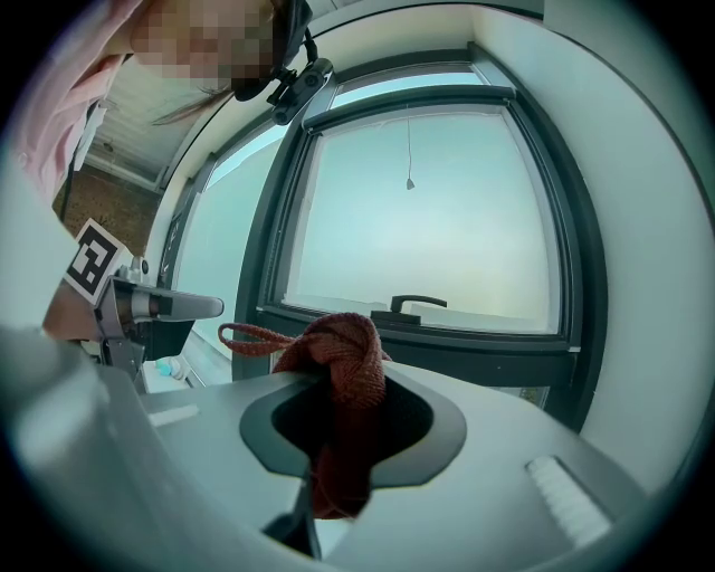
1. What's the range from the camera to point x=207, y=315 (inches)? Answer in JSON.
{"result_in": 6.9}
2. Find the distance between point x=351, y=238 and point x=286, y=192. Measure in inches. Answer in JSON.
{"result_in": 11.7}
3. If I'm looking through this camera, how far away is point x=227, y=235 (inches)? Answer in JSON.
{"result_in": 32.1}
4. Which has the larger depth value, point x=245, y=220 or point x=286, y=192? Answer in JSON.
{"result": "point x=245, y=220"}
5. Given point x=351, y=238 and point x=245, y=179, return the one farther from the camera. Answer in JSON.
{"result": "point x=245, y=179"}
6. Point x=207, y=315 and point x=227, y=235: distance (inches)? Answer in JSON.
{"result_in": 35.1}
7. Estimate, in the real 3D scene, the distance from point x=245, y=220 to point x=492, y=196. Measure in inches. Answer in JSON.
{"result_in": 39.9}
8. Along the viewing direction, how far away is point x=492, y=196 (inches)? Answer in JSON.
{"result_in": 14.0}
